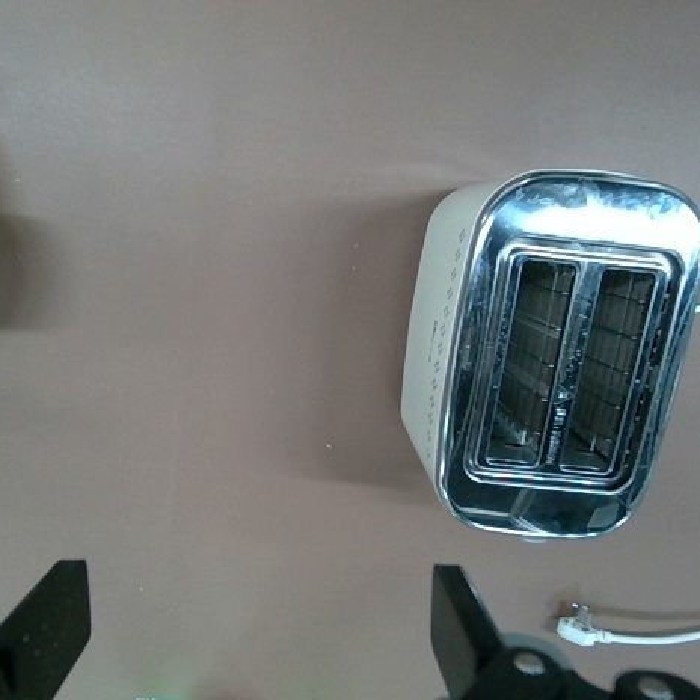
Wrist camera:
Projected onto the approach axis, the distance from the fingertips to the toaster at 560,278 comes to 236 mm.
To aim the arm at the toaster at 560,278, jog it 185 mm right and 91 mm up.
